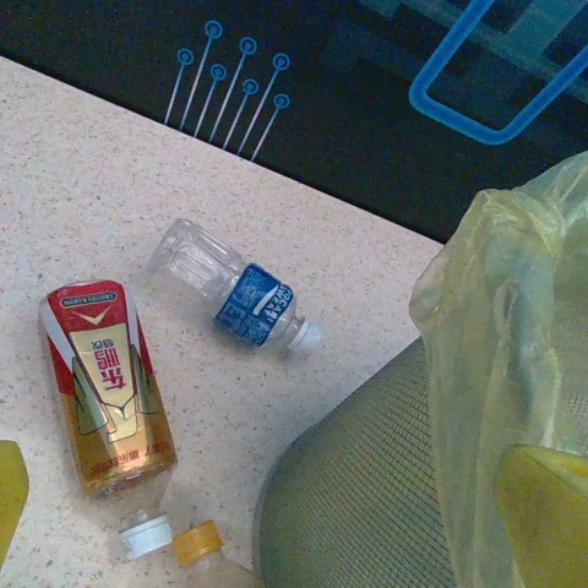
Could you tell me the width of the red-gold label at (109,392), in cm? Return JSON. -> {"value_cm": 6.2}
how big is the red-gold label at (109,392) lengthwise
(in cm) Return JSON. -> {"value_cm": 13.6}
